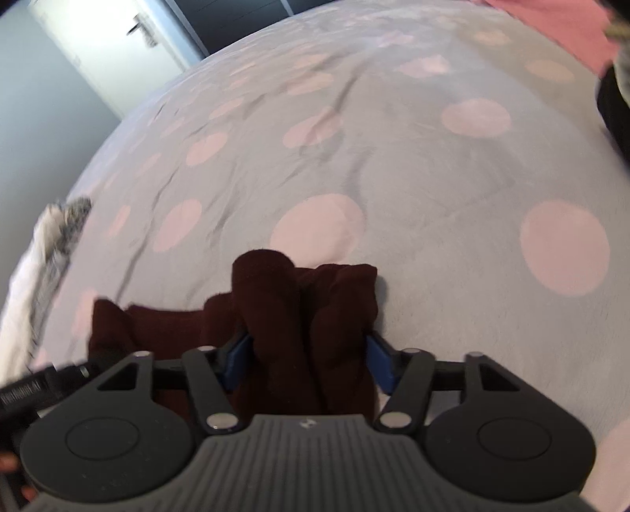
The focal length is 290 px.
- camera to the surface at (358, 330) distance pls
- 12.3cm
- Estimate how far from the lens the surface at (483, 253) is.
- 15.5cm
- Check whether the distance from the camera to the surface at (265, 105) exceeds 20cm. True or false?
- True
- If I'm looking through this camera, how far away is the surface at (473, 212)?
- 17.1cm
